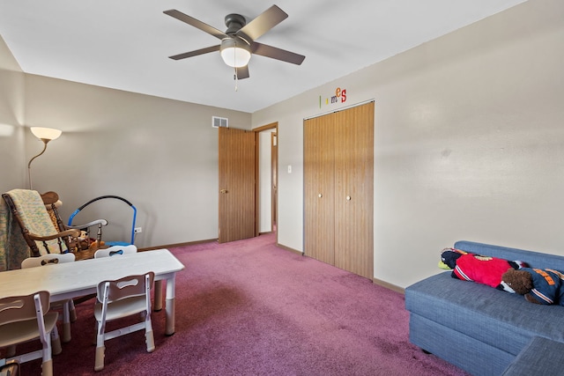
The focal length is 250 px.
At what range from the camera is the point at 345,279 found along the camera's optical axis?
10.5ft

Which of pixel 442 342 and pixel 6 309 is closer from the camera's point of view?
pixel 6 309

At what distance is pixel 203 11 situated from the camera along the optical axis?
7.01ft

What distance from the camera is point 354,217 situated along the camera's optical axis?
336cm

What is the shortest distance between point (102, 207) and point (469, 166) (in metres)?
4.82

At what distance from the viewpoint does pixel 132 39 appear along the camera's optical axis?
254 centimetres

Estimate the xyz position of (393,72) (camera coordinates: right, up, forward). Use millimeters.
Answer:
(1268, 1314, 2871)

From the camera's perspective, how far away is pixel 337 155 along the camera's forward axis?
361 centimetres

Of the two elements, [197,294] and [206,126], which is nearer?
[197,294]

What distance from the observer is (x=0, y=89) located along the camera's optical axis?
2.49 metres

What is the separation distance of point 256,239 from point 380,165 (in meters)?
3.07

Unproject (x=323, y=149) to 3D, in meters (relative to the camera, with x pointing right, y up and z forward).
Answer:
(0.63, 0.59, 3.82)

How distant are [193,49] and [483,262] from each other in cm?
335

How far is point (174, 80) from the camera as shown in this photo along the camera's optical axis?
3.63m

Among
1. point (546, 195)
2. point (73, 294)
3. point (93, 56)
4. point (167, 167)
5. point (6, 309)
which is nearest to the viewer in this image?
point (6, 309)

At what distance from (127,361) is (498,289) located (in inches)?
103

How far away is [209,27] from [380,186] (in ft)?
7.80

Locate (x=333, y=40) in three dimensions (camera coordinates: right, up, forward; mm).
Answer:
(524, 1503, 2562)

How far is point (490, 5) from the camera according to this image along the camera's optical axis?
2035 millimetres

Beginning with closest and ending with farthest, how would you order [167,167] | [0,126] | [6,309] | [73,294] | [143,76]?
[6,309] < [73,294] < [0,126] < [143,76] < [167,167]

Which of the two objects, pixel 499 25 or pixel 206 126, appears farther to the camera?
pixel 206 126

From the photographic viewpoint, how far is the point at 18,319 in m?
1.37

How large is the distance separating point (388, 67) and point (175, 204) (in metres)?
3.97
